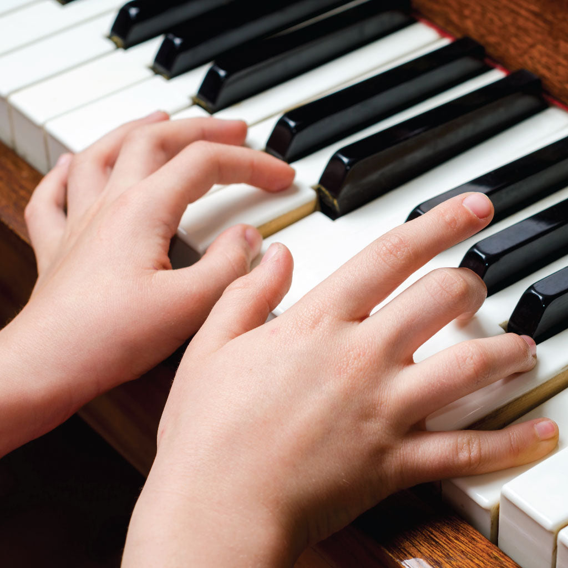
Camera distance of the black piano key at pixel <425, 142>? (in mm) about 464mm
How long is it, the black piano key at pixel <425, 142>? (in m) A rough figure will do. about 0.09m
